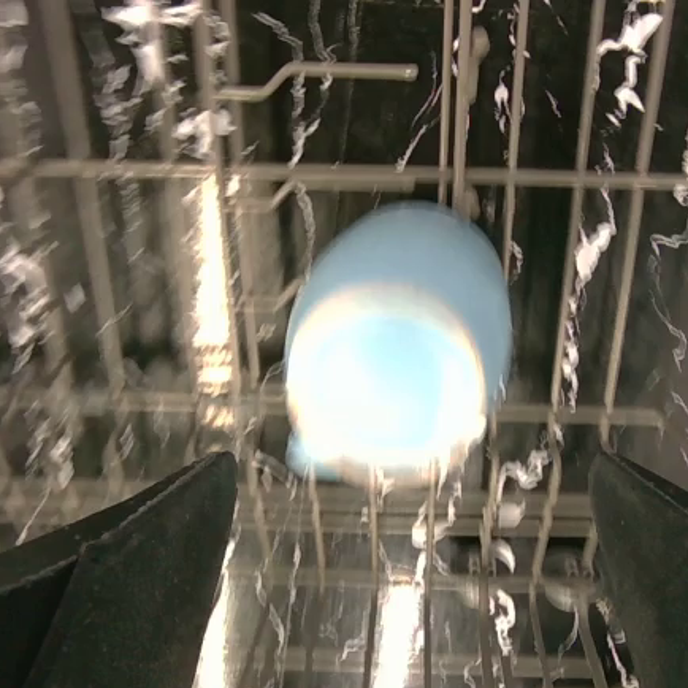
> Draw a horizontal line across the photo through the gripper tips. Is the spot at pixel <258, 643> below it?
Yes
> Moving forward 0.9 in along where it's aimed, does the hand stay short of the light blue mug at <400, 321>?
Yes
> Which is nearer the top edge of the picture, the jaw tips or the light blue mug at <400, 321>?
The light blue mug at <400, 321>
